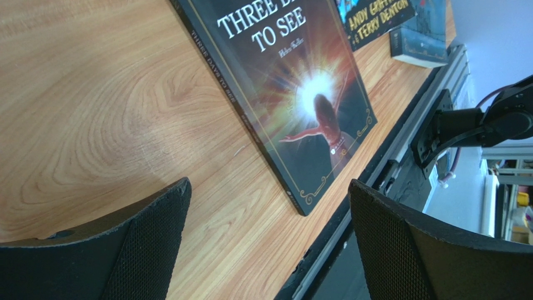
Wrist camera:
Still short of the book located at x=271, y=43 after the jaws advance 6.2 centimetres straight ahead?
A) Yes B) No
A) Yes
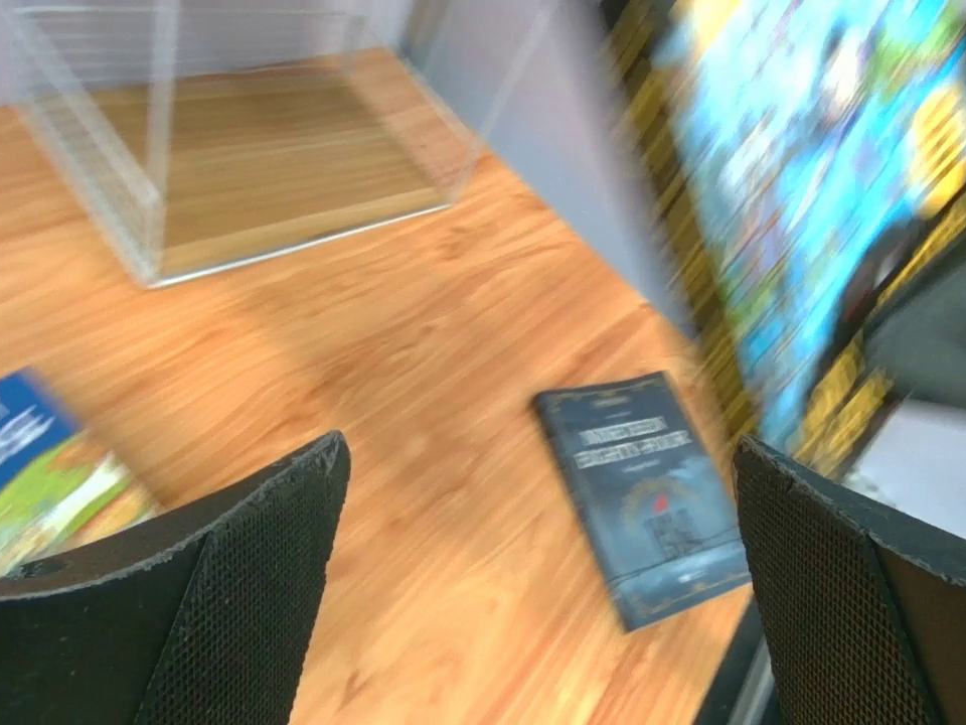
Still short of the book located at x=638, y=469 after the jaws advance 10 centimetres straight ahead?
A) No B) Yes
B) Yes
